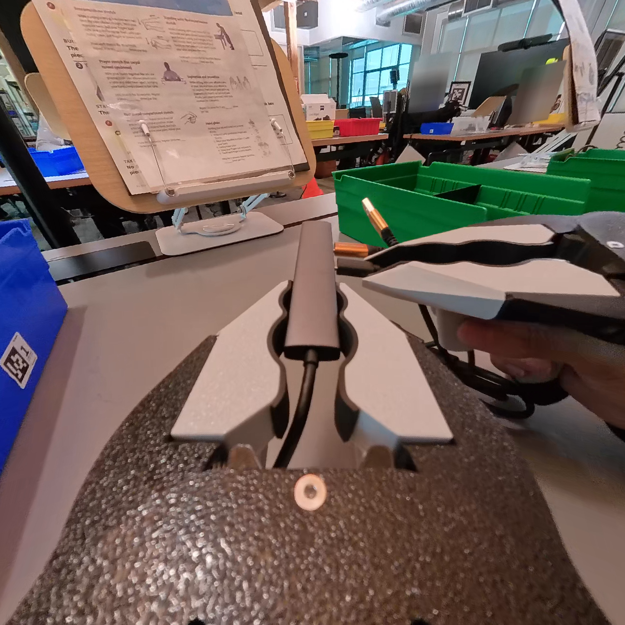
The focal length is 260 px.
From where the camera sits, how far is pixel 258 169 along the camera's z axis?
0.413m

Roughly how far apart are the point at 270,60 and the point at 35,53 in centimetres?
30.2

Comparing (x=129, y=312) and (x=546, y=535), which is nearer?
(x=546, y=535)

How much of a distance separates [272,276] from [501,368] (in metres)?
0.284

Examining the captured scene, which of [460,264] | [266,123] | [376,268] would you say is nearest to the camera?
[460,264]

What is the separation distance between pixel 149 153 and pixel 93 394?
29.9cm

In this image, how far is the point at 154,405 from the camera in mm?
71

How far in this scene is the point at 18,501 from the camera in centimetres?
15.6

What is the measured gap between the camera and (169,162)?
0.349m

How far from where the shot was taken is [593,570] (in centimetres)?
12.5

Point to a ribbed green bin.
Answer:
(456, 199)

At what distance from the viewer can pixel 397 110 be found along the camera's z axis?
10.938 feet

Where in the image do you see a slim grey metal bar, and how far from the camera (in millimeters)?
(316, 287), 122 millimeters

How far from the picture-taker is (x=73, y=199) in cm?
130.5

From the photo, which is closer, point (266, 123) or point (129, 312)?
point (129, 312)

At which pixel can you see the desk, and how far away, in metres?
[175,324], 0.290 metres

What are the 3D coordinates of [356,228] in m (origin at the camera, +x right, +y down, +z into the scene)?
(0.076, -0.145, 0.451)

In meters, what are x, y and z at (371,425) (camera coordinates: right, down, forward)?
(0.015, 0.029, 0.067)

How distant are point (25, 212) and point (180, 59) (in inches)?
125.25

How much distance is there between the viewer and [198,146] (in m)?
0.372
